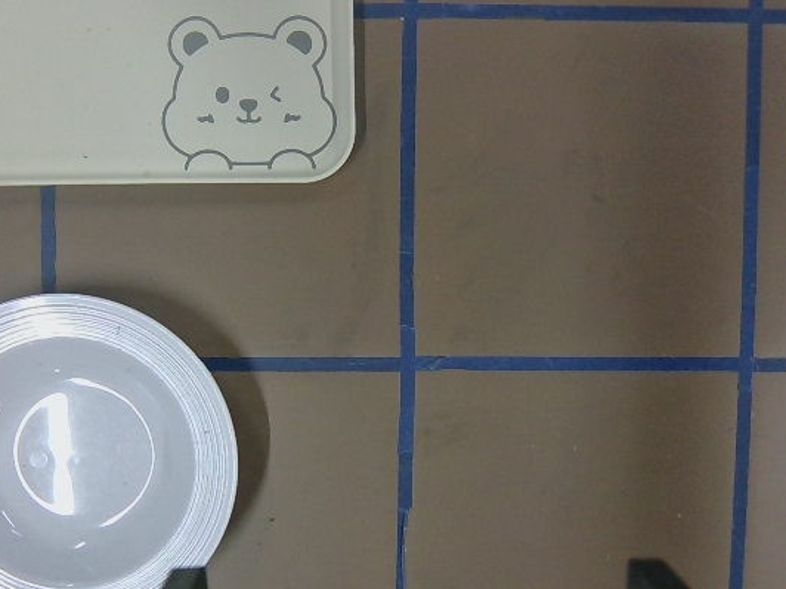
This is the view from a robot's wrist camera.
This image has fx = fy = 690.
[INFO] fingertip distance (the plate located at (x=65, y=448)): 37.6 cm.
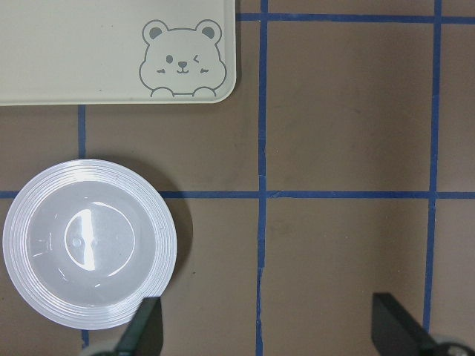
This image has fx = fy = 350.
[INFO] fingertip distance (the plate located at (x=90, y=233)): 37.5 cm.
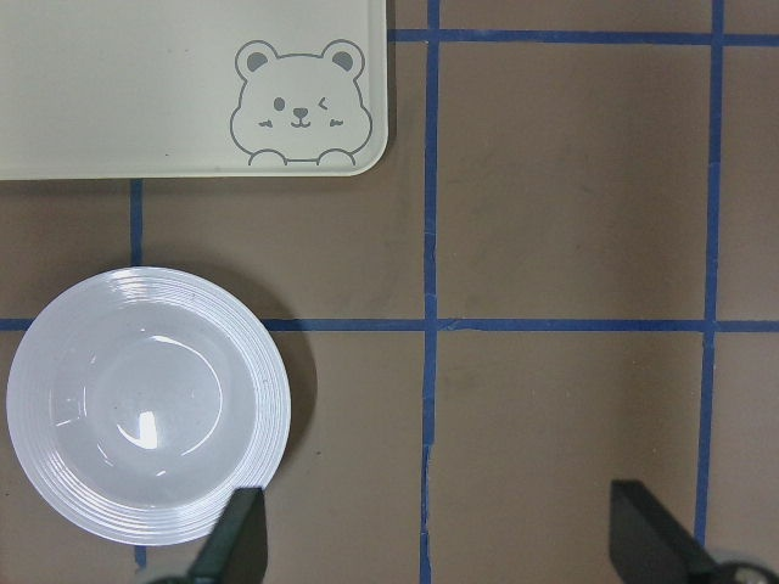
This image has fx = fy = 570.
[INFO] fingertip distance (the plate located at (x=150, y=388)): 37.6 cm.
